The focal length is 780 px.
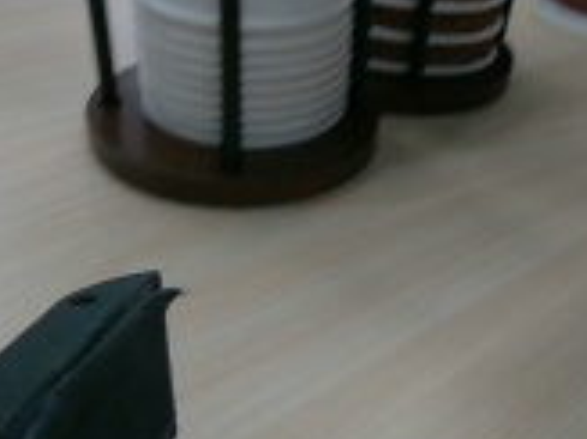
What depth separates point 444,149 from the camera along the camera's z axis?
11.89 inches

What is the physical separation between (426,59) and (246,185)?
10.7cm

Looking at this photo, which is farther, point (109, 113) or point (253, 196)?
point (109, 113)

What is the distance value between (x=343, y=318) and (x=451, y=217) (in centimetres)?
6.6

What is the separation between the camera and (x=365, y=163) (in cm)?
28.9

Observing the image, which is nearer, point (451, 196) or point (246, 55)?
point (246, 55)

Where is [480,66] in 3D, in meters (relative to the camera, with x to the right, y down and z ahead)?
(0.082, -0.066, 0.333)

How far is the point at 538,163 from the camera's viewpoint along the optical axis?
0.30 meters

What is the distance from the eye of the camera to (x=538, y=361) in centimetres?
20.6

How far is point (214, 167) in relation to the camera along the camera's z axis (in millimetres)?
264

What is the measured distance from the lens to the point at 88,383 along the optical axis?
7.7 cm

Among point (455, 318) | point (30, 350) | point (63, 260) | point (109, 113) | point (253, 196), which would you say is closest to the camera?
point (30, 350)

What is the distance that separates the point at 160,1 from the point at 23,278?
95 millimetres

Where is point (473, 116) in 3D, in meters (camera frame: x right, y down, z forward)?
(0.077, -0.044, 0.327)

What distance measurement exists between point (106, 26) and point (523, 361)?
0.18 m

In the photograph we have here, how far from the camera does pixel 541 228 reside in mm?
260

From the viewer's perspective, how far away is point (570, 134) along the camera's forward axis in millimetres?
318

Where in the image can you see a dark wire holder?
(225, 156)
